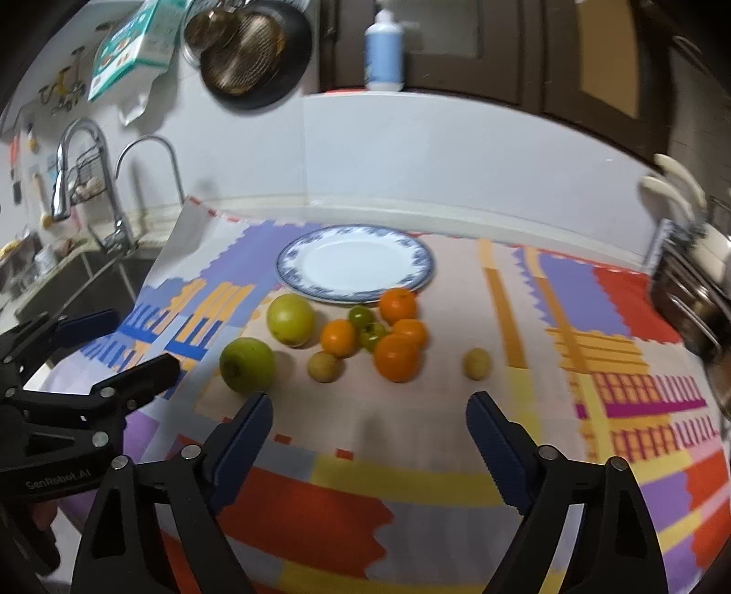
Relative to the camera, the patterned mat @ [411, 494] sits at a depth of 16.5 cm.
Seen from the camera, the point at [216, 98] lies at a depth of 33.8 cm.
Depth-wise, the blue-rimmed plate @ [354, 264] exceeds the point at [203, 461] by 32.9 cm.
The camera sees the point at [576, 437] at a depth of 18.5 cm.
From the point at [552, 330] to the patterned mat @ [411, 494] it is 25.7 cm.
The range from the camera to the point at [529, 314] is 31.6 cm.
